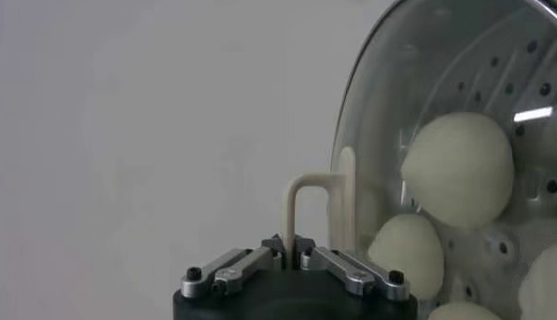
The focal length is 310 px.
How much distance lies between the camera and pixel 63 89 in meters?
0.514

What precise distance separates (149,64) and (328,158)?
0.337 meters

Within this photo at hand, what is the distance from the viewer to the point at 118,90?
0.514 m

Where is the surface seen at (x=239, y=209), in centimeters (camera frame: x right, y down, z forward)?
(-6.6, 8.2, 51.2)

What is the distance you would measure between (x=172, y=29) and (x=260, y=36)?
147mm

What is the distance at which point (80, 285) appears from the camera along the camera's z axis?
1.632 feet

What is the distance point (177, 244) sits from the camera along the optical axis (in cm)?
50.5

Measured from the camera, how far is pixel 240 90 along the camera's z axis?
50.9 cm

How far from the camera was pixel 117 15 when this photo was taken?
511 mm

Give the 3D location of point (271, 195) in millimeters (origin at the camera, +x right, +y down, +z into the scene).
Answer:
(-13, 59, 515)

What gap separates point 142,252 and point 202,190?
0.472 ft

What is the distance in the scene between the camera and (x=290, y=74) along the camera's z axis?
51.4cm

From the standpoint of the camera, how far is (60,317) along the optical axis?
49.3cm

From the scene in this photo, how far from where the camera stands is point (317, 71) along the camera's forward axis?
1.695 ft

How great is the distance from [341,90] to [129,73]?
1.177ft

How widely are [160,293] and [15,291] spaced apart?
239 millimetres

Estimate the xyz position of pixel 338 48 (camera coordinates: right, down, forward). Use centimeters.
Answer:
(10.0, -18.6, 51.8)

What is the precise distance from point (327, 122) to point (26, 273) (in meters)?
0.563
